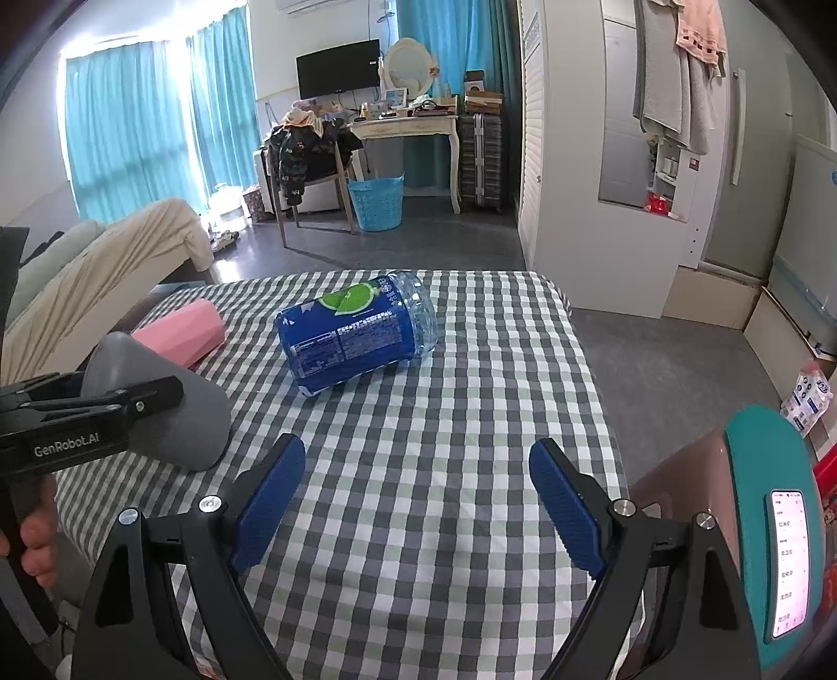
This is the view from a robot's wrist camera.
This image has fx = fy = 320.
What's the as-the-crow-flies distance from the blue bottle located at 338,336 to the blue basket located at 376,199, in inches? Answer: 71.3 inches
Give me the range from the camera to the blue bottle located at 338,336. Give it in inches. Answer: 8.2 inches
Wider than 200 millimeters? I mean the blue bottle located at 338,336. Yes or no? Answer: no
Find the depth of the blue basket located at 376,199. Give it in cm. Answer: 176.7 centimeters
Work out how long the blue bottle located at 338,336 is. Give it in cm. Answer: 10.7 centimeters
